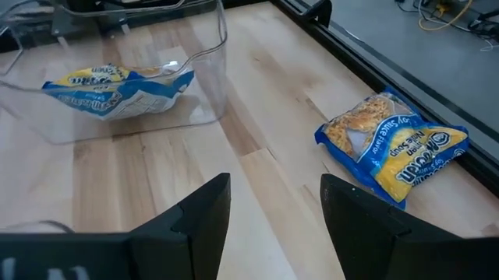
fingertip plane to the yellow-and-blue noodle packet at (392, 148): 0.150 metres
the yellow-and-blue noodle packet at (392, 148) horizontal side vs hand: right
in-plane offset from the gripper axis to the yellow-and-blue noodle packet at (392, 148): right 0.135 metres, down 0.045 metres
